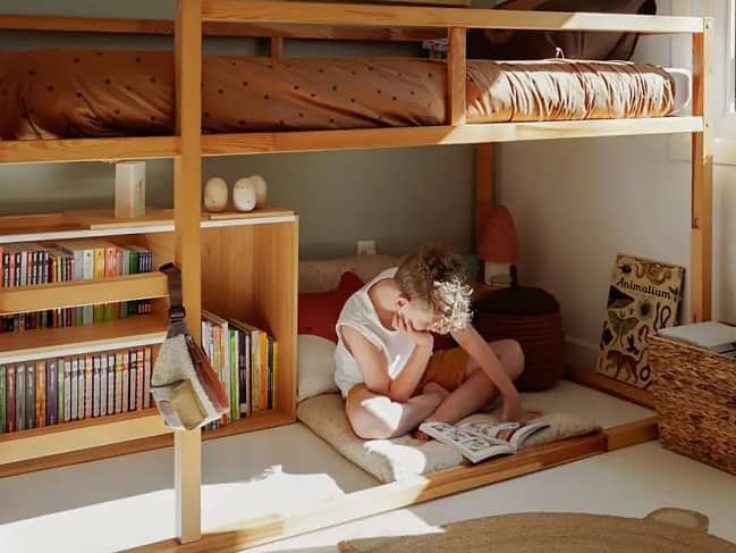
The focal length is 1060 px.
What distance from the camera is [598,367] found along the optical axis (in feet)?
12.3

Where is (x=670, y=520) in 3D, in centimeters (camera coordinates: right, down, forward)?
(73, 59, 255)

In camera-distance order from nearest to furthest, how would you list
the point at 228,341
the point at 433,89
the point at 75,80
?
the point at 75,80, the point at 433,89, the point at 228,341

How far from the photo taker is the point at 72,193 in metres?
3.23

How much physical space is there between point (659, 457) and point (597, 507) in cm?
46

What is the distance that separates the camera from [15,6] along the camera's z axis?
3058mm

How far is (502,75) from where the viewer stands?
2.76 meters

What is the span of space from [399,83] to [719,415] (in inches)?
49.7

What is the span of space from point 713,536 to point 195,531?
119 centimetres

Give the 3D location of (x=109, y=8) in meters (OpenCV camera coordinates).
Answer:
(-0.78, -0.81, 3.22)

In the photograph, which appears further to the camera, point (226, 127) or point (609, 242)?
point (609, 242)

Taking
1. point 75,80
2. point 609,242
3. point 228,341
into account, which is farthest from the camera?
point 609,242

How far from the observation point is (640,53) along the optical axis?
11.6 feet

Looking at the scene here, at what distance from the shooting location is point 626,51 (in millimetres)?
3325

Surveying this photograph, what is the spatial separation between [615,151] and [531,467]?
1304mm

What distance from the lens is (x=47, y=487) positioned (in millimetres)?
2750

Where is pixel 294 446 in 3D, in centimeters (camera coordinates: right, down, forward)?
(-21, 49, 304)

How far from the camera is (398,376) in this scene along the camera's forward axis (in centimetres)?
308

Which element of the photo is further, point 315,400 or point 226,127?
point 315,400

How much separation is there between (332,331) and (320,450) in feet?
1.72

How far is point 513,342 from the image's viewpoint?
338cm

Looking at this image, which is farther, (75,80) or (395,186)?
(395,186)

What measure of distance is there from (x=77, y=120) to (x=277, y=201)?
5.04 feet
